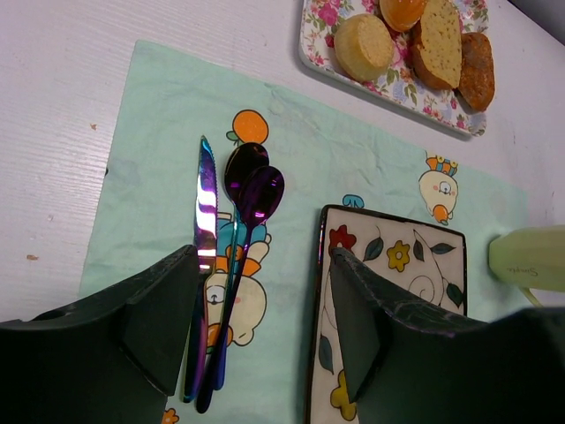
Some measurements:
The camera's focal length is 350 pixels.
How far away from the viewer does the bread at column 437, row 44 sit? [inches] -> About 16.3 in from the camera.
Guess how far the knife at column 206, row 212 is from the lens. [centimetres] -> It's 29.4 cm away.
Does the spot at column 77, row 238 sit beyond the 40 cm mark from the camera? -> No
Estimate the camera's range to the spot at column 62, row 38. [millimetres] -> Estimated at 257 mm.
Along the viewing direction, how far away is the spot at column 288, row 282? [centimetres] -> Maybe 32.3 cm.
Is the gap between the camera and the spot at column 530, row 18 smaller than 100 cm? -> Yes
